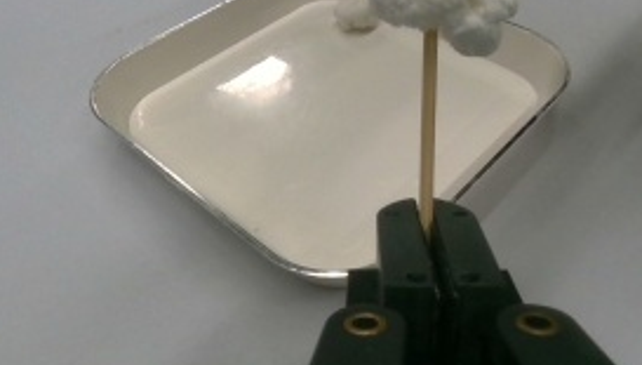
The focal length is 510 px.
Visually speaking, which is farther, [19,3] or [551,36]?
[19,3]

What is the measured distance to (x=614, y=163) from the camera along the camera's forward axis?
0.611 feet

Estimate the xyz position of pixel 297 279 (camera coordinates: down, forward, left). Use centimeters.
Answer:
(3.1, 16.5, 0.7)

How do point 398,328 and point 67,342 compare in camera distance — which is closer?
point 398,328

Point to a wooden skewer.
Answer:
(426,130)

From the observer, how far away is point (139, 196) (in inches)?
7.68

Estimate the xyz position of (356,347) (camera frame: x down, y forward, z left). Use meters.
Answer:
(0.021, 0.064, -0.005)

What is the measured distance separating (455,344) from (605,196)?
133mm

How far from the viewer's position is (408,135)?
20.2 cm

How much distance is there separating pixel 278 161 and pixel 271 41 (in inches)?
3.17

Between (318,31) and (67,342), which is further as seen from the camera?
(318,31)

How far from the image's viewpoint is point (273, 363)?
14.7cm

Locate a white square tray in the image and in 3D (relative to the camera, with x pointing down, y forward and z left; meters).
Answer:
(224,83), at (-0.043, 0.233, 0.042)

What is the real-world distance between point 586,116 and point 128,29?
224mm

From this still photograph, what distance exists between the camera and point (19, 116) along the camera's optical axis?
23.2 centimetres

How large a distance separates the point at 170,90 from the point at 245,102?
36mm

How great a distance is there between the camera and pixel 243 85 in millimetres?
231

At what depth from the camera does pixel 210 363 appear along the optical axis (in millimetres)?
149

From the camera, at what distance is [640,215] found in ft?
0.555
